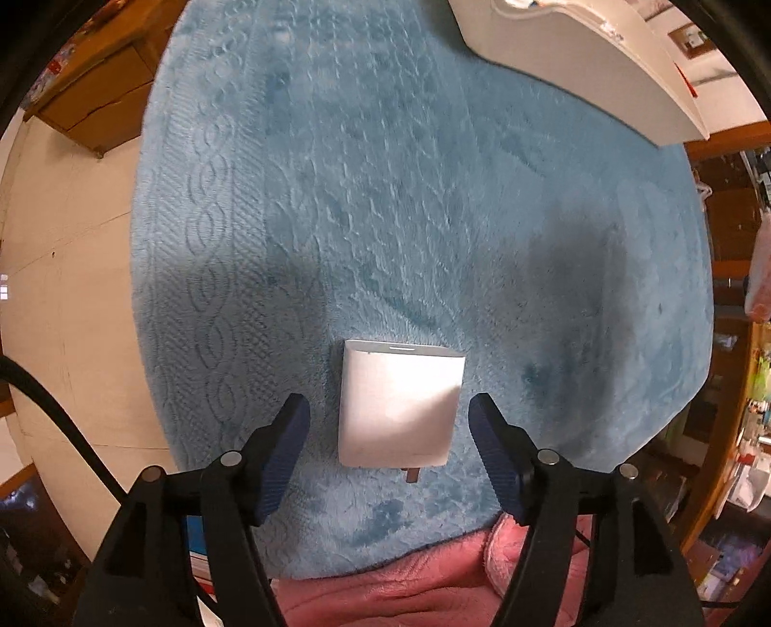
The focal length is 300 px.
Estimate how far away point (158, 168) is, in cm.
11.8
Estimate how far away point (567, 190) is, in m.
0.171
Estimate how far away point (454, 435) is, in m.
0.164
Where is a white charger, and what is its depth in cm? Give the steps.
Position in the image: (399, 408)
Opposite edges: (339, 407), (455, 417)
Apparent span = √((455 − 339)² + (417 − 407)²) = 116 px
Actual span ≈ 4.9 cm
Distance = focal length × actual span / apparent span = 300 × 4.9 / 116 = 12.7 cm
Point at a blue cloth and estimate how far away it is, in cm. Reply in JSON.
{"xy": [386, 217], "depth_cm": 14.7}
